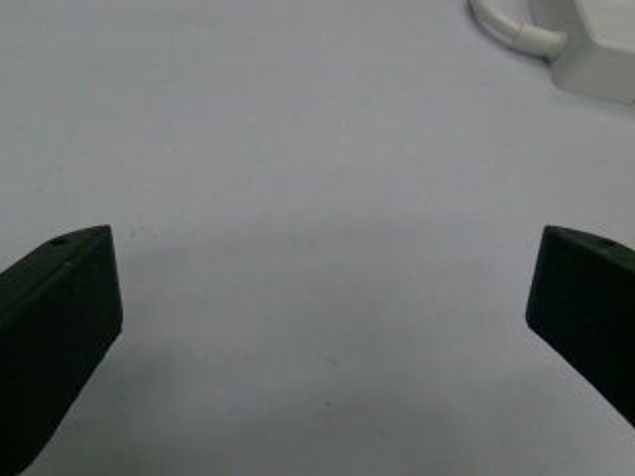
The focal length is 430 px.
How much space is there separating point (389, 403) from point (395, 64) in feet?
0.474

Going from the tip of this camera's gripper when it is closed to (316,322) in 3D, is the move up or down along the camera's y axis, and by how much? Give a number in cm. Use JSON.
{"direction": "down", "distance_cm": 2.2}

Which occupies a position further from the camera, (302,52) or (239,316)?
(302,52)

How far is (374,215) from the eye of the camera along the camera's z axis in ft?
0.476

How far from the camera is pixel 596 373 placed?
8.1cm

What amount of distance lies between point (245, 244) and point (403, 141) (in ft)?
0.253

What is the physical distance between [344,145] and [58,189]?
0.316 feet

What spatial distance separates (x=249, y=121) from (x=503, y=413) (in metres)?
0.123

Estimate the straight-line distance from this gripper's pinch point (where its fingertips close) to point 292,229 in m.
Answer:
0.027

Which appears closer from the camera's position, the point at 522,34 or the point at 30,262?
the point at 30,262

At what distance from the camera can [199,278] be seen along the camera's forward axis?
0.121 m

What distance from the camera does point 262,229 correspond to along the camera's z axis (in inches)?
5.26

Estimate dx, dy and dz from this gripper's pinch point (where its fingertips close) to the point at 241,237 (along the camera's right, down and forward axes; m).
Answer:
(-0.028, -0.002, 0.018)

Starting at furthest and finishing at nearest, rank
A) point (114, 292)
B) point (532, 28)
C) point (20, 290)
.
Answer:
1. point (532, 28)
2. point (114, 292)
3. point (20, 290)

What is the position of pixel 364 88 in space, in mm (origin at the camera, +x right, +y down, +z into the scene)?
(19, -62, 179)

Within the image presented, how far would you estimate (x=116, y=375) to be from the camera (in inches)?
4.06

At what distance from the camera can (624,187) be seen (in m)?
0.179

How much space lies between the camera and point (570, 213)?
164mm

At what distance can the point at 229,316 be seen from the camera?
117 millimetres

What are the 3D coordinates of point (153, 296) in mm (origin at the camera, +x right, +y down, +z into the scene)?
(-45, 16, 115)

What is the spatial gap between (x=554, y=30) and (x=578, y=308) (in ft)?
0.612

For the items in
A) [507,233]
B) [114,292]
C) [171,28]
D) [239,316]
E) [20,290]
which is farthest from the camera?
[171,28]

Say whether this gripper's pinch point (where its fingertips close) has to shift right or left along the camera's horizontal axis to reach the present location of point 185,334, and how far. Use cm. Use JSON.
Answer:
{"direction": "left", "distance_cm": 3.9}

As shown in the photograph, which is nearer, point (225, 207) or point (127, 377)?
point (127, 377)

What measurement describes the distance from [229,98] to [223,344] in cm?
9.5

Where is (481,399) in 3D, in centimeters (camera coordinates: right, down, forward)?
(4.4, 4.4, 11.9)

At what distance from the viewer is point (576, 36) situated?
198mm
